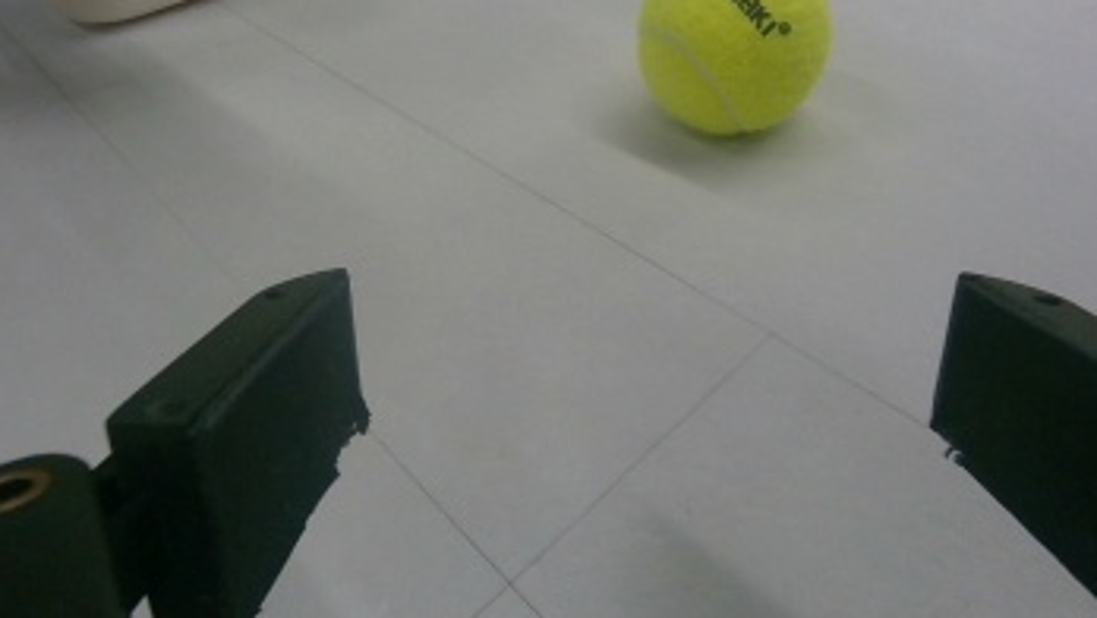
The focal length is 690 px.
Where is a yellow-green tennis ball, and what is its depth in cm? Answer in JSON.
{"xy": [732, 20], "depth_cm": 21.2}
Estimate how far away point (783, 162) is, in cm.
24.4
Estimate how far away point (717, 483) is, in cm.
15.5
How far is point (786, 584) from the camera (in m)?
0.14
